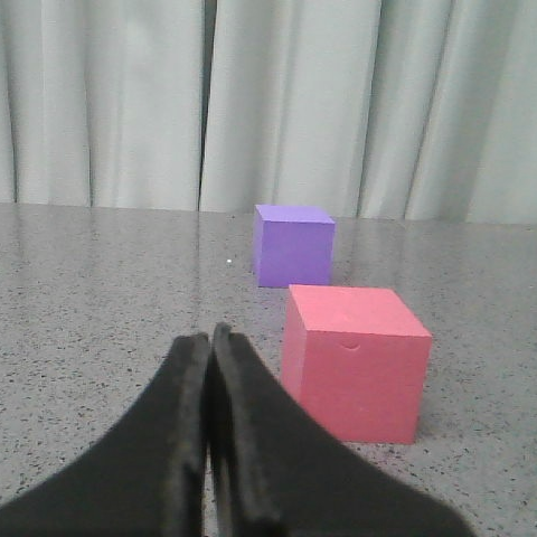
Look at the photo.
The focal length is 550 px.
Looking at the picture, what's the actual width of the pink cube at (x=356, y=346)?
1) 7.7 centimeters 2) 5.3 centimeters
1
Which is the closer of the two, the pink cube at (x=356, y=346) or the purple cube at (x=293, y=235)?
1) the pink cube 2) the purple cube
1
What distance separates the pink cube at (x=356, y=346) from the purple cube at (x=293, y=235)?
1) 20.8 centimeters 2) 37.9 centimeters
1
